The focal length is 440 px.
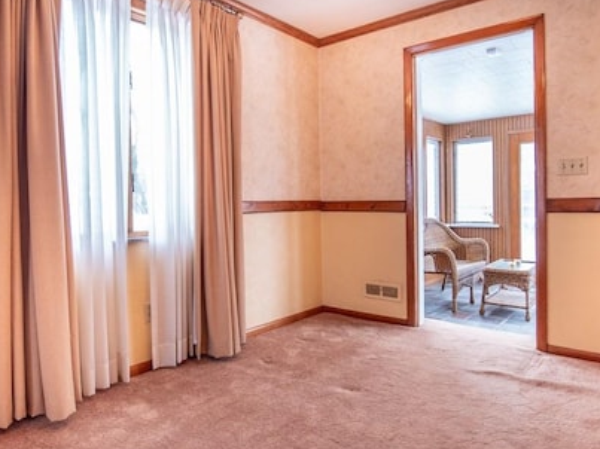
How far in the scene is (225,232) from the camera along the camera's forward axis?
2823 millimetres

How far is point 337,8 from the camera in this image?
10.6ft

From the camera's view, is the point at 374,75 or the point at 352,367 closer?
the point at 352,367

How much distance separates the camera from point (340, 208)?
3830 millimetres

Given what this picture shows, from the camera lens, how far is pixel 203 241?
9.16 ft

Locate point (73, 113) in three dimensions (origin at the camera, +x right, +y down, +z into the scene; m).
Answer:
(-1.12, -0.55, 2.23)

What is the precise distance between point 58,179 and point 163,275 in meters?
0.83

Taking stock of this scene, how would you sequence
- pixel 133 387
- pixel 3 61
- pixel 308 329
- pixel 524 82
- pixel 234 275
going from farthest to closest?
pixel 524 82
pixel 308 329
pixel 234 275
pixel 133 387
pixel 3 61

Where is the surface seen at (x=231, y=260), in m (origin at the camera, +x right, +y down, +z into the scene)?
(-0.43, 0.23, 2.88)

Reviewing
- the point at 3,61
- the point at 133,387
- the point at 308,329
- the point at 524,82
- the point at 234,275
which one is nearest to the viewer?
the point at 3,61

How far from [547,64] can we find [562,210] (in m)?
0.94

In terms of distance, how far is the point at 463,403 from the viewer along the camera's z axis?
7.03 ft

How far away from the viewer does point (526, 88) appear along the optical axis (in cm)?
498

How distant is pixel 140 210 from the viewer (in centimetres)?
268

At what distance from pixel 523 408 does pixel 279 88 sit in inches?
107

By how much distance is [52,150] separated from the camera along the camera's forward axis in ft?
6.66

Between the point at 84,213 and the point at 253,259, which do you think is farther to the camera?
the point at 253,259

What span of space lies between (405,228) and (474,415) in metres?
1.68

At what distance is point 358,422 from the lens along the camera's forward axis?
199 cm

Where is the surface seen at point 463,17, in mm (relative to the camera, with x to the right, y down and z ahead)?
(1173, -1486, 3080)

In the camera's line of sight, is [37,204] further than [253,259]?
No

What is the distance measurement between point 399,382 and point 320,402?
483mm

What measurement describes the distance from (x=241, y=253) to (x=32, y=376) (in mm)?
1311
